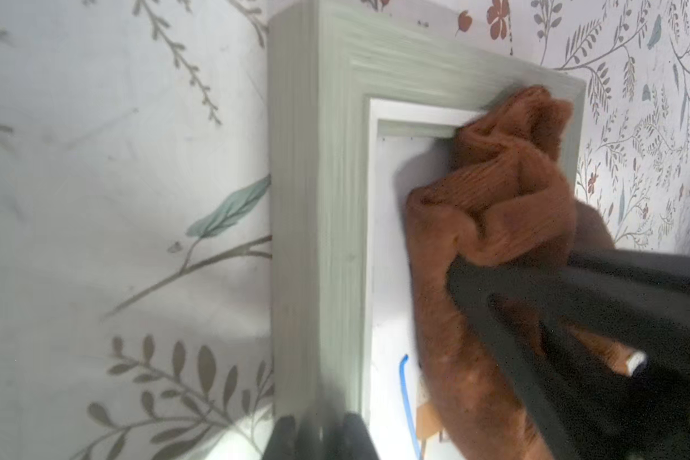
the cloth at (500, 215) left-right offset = right 50 millimetres
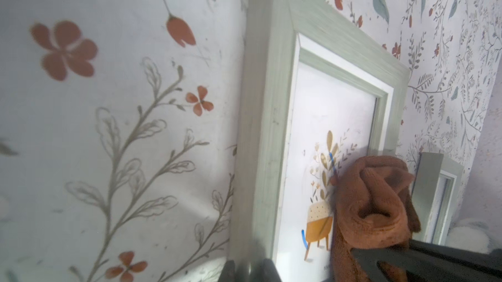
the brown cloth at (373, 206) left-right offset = right 83 millimetres
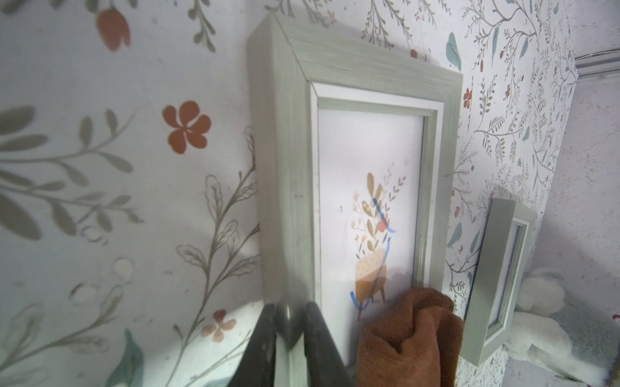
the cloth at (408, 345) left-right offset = right 67 millimetres
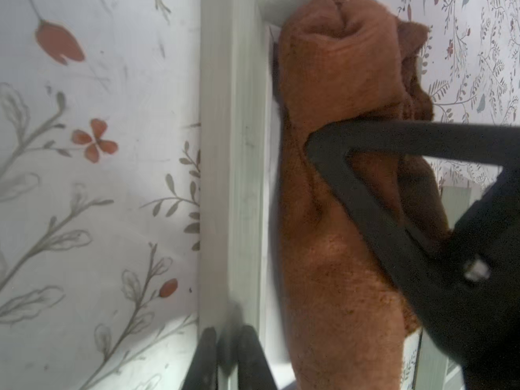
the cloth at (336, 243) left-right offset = right 41 millimetres
